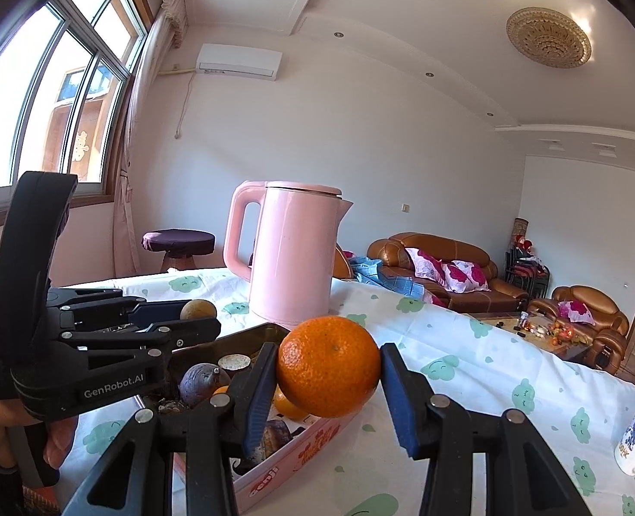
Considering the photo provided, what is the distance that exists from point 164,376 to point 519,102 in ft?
12.819

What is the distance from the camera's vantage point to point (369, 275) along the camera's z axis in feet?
4.612

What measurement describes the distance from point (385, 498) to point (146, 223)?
2.629 meters

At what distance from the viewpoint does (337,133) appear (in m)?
2.482

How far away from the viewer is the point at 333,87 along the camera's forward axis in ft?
7.703

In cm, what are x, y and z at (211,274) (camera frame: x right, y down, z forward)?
(-22.0, 3.0, 51.7)

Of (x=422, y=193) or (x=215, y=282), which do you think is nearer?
(x=215, y=282)

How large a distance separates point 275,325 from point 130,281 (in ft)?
1.009

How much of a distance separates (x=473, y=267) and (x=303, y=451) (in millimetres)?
3155

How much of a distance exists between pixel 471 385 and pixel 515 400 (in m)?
0.078

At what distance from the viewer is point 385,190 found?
2772 millimetres

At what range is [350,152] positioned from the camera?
8.433ft

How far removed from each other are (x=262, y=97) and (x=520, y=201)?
4.302 meters

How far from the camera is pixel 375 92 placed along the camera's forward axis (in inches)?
97.75

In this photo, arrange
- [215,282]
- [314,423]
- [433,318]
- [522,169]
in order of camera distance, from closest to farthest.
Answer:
[314,423] < [433,318] < [215,282] < [522,169]

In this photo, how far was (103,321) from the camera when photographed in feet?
0.441

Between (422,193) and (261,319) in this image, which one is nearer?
(261,319)

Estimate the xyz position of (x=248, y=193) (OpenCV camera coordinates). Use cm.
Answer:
(-11.2, -10.7, 41.3)

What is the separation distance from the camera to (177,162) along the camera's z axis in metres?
2.088

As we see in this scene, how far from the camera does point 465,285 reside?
2.394 m

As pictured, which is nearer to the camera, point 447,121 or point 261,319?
point 261,319

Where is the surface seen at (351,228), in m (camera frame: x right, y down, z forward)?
(0.356, -0.315, 2.744)

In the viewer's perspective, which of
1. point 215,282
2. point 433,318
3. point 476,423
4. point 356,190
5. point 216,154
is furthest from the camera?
point 356,190
